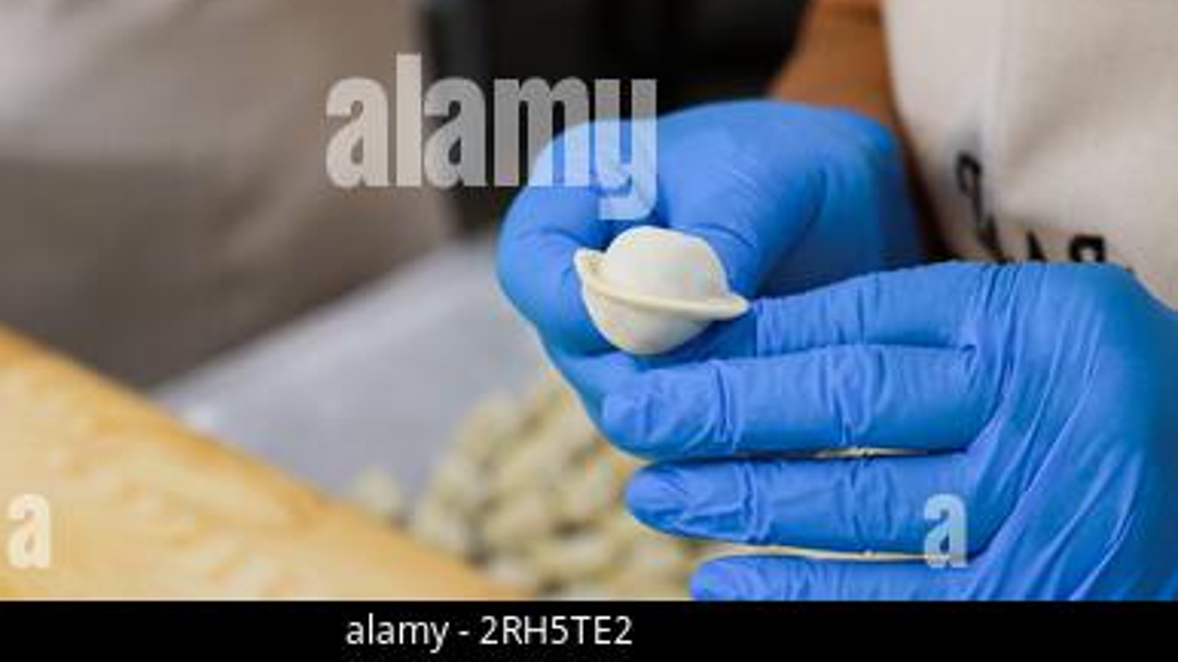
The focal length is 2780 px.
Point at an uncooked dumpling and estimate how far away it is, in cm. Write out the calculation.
Pixel: (654, 291)
Opposite edges: (584, 288), (746, 303)
Span in pixels = √((746 - 584)² + (303 - 288)²) = 163 px
True span ≈ 3.8 cm
Depth = focal length × true span / span in pixels = 2780 × 3.8 / 163 = 64.8 cm
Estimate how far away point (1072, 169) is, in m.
0.716
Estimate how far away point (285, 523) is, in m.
0.756
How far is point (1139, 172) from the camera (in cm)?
70.3
